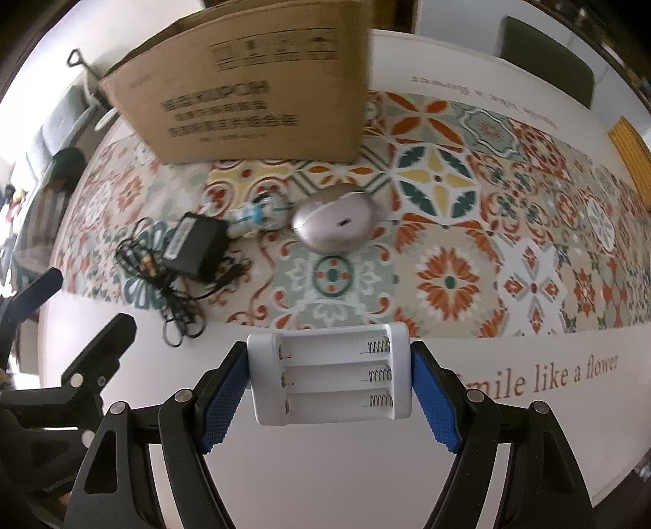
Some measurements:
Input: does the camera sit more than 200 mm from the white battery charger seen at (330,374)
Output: no
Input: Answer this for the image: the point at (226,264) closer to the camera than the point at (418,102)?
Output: yes
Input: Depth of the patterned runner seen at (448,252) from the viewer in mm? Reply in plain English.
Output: 185 mm from the camera.
